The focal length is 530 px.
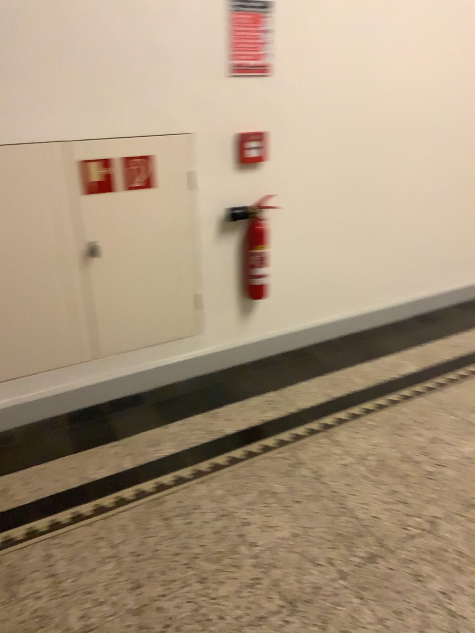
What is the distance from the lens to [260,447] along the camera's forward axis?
7.37 feet

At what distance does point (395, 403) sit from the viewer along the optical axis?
2.53 metres

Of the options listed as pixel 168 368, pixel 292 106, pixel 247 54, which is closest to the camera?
pixel 247 54

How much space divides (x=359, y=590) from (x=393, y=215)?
1.95 meters

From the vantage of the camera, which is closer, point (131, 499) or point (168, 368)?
point (131, 499)

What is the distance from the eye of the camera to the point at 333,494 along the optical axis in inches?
77.9

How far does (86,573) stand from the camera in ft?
5.49

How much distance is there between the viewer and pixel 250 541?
1.78 meters

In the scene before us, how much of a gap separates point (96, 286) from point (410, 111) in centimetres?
179

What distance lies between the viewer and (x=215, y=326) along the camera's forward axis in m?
2.69

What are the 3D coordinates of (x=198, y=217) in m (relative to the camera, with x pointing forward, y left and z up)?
(2.43, 0.18, 0.42)

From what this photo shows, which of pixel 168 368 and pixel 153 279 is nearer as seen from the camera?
pixel 153 279

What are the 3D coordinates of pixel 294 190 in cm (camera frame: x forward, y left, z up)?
(259, -28, 58)

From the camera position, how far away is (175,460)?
7.13ft

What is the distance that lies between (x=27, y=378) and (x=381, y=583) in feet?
5.44

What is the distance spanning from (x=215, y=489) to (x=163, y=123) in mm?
1495

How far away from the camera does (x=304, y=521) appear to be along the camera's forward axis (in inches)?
73.1

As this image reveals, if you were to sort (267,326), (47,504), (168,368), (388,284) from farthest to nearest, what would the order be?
(388,284) → (267,326) → (168,368) → (47,504)

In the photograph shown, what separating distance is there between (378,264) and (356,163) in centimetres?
61

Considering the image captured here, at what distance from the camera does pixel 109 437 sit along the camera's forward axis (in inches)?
91.1

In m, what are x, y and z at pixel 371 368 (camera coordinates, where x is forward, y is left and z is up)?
(2.84, -0.72, -0.32)

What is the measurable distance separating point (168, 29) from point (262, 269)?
1.15 metres

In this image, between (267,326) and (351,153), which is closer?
(351,153)
